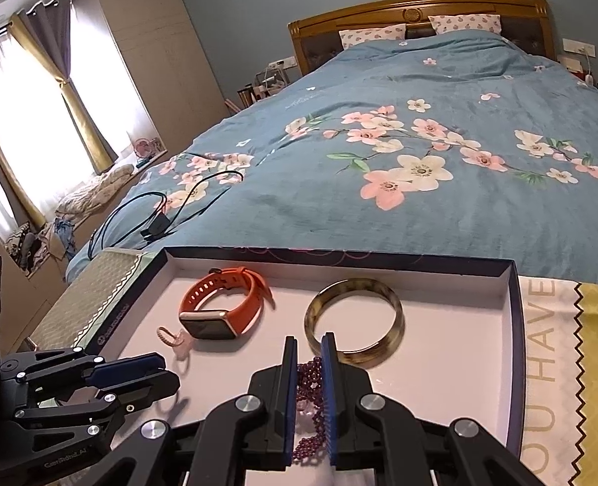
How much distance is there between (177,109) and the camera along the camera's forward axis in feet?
7.544

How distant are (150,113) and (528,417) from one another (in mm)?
2651

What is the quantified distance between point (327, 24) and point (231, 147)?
1505 millimetres

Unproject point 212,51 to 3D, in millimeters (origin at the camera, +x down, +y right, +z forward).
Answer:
(-1814, -811, 2370)

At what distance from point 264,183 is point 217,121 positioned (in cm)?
252.7

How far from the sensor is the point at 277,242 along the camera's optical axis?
432mm

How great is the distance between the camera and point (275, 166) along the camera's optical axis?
551mm

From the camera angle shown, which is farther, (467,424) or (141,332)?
(141,332)

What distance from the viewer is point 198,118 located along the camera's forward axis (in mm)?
2498

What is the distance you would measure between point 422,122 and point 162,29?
257.5 centimetres

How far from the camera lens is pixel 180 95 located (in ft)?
7.541

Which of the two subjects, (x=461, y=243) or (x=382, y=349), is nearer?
(x=382, y=349)

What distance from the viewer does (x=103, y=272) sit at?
37.7 cm

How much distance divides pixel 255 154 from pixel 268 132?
0.124m

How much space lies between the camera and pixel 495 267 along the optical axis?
0.505ft

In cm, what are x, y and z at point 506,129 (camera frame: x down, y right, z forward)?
(-27.5, 47.4, 55.1)

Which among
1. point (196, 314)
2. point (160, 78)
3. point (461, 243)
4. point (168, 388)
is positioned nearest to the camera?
point (168, 388)

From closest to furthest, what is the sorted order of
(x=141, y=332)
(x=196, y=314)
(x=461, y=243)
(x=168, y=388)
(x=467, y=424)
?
(x=467, y=424) → (x=168, y=388) → (x=196, y=314) → (x=141, y=332) → (x=461, y=243)

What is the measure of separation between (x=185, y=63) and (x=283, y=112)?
1976mm

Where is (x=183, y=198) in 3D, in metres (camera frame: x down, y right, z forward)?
(-0.124, -0.308, 0.769)

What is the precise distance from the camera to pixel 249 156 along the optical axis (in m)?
0.872

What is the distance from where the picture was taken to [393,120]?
1.992ft

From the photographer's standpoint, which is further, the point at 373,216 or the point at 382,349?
the point at 373,216
